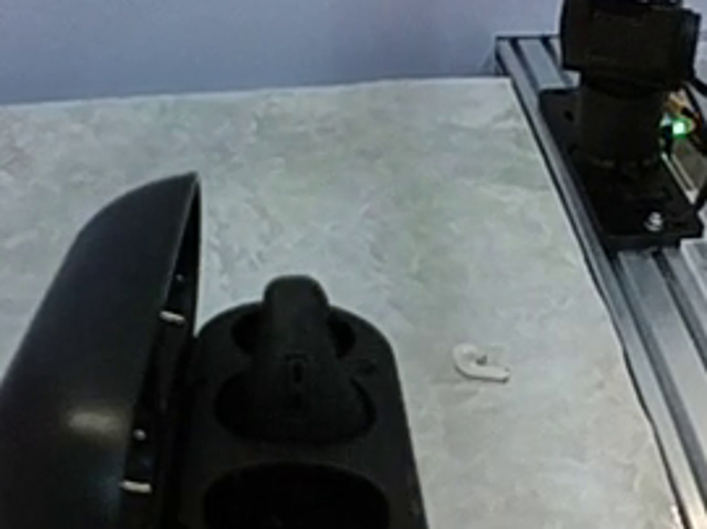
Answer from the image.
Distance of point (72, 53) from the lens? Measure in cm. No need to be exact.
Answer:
about 77 centimetres
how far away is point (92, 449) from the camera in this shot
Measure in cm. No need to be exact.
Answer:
about 6 centimetres
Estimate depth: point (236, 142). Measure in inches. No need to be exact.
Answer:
about 26 inches
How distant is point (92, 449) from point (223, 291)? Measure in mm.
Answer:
about 462 millimetres
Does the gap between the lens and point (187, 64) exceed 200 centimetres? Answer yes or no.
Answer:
no
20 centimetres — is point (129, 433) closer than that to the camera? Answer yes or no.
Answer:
yes
